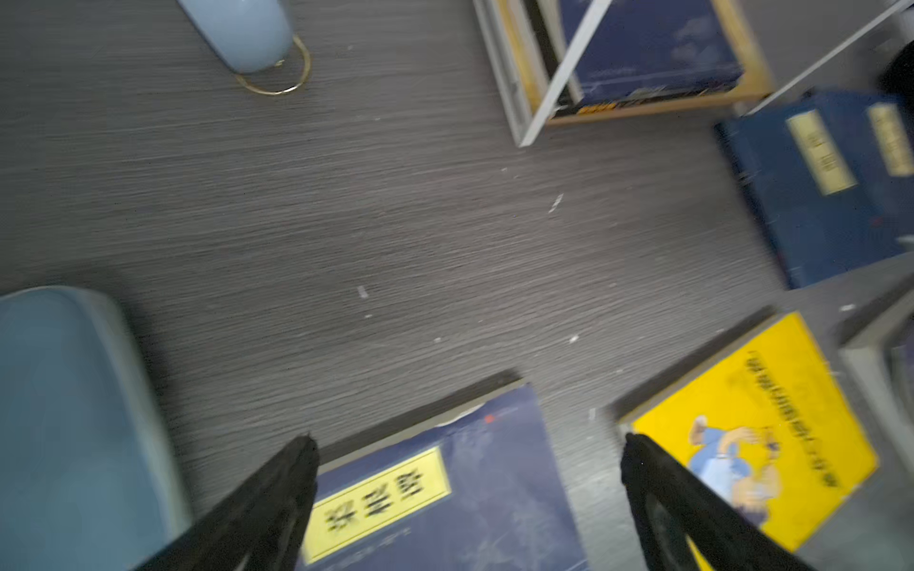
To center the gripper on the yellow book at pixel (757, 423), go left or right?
right
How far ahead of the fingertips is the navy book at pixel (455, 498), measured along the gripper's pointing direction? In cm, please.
6.9 cm
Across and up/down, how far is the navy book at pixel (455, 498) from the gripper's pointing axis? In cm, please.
left by 0.7 cm, down by 13.8 cm
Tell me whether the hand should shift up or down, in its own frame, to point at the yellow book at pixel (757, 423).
down
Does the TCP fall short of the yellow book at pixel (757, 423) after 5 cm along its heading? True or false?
true
